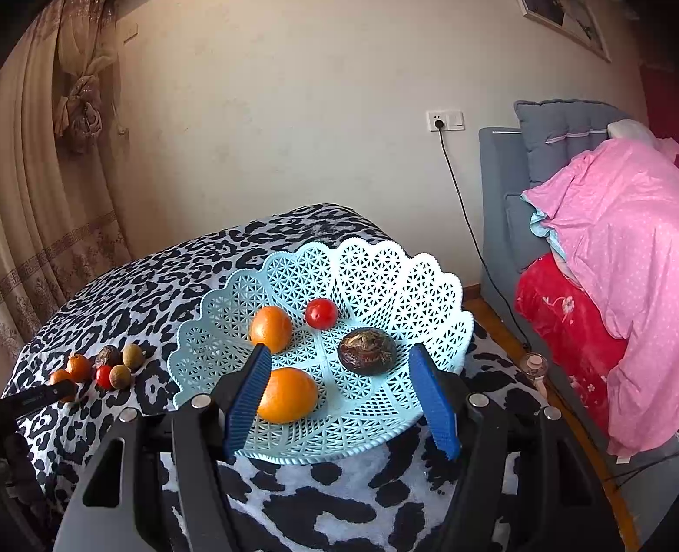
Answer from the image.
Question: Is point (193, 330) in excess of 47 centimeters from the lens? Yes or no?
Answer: no

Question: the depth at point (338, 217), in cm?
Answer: 49.9

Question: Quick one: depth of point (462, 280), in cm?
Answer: 127.3

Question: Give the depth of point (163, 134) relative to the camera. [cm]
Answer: 82.7

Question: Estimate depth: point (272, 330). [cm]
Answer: 20.8

